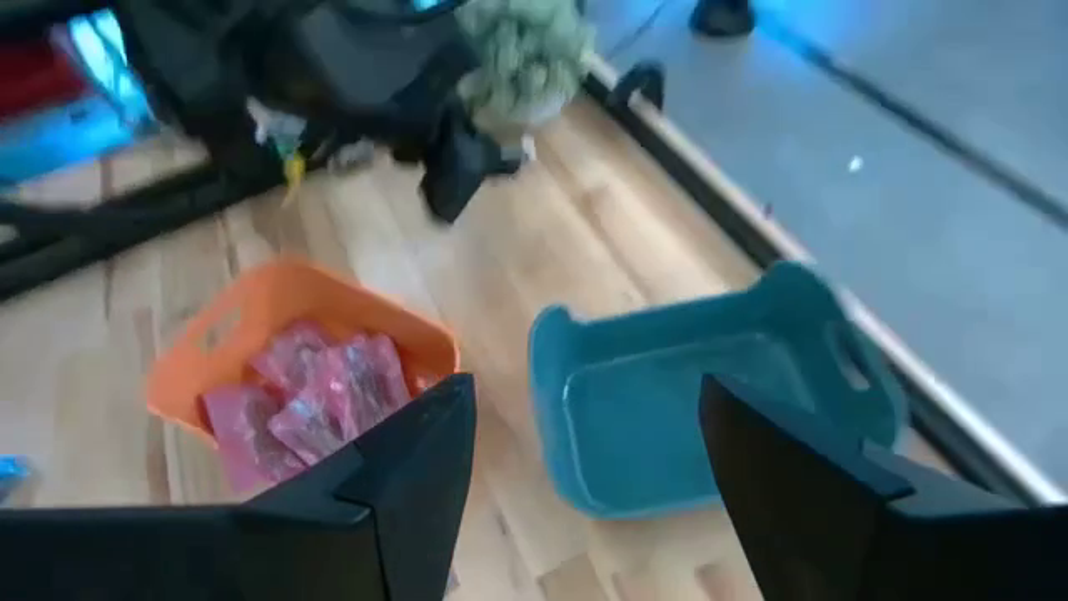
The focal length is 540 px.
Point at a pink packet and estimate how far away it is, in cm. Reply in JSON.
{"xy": [284, 361], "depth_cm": 42.9}
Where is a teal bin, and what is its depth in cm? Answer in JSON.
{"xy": [621, 366], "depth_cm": 41.6}
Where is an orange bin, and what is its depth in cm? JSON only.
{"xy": [287, 291], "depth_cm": 43.3}
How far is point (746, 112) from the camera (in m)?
1.826
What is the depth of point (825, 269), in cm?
145.1
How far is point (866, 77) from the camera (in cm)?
186.1
